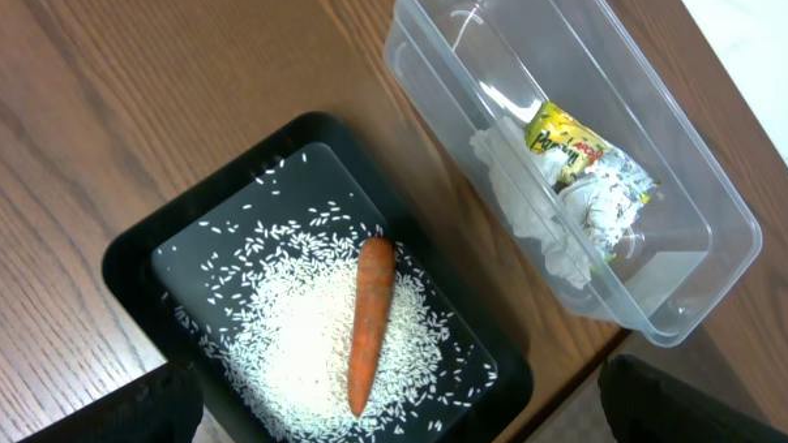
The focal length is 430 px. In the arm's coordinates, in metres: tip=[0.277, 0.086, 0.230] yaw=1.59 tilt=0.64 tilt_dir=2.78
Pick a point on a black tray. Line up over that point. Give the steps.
Black tray: pixel (150, 269)
Where the gripper would land: (313, 312)
Error right in the image ≈ -0.115 m
Error up in the image ≈ 0.030 m
Image right, in the arm's axes = (cos(yaw), sin(yaw)) = (cos(1.59), sin(1.59)) = (-0.019, 1.000)
Image up, in the arm's axes = (-sin(yaw), cos(yaw)) = (-1.000, -0.019)
Move = error right × image right + error up × image up = -0.115 × (-0.019, 1.000) + 0.030 × (-1.000, -0.019) = (-0.028, -0.116) m
New position = tip + move = (0.277, 0.086) + (-0.028, -0.116) = (0.249, -0.030) m
Length of the move = √((-0.028)² + (-0.116)²) = 0.119 m
Already lined up (within 0.02 m)? 0.119 ≥ 0.02, so no
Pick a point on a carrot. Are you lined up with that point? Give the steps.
Carrot: pixel (376, 261)
Where the gripper would land: (313, 312)
Error right in the image ≈ 0.042 m
Error up in the image ≈ 0.038 m
Image right, in the arm's axes = (cos(yaw), sin(yaw)) = (cos(1.59), sin(1.59)) = (-0.019, 1.000)
Image up, in the arm's axes = (-sin(yaw), cos(yaw)) = (-1.000, -0.019)
Move = error right × image right + error up × image up = 0.042 × (-0.019, 1.000) + 0.038 × (-1.000, -0.019) = (-0.039, 0.041) m
New position = tip + move = (0.277, 0.086) + (-0.039, 0.041) = (0.238, 0.127) m
Length of the move = √((-0.039)² + 0.041²) = 0.057 m
Lined up (within 0.02 m)? 0.057 ≥ 0.02, so no
